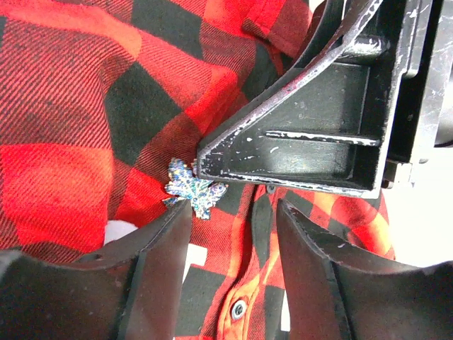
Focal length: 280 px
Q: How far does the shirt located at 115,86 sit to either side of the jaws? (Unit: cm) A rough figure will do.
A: Left by 4 centimeters
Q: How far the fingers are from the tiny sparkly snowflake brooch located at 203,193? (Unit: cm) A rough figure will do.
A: ~2 centimeters
